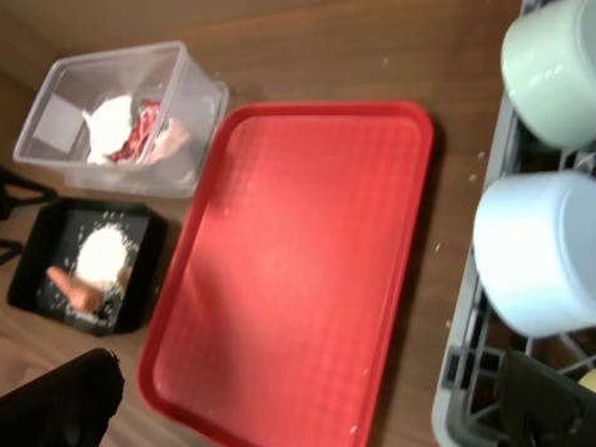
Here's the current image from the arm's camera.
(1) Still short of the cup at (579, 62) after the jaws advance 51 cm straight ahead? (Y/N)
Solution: N
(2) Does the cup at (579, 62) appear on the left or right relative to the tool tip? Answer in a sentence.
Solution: With respect to the fingers, the cup at (579, 62) is located on the right.
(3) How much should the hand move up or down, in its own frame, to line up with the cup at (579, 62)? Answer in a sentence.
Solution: The gripper's vertical error to the cup at (579, 62), expressed in its own frame, is 5.7 cm up.
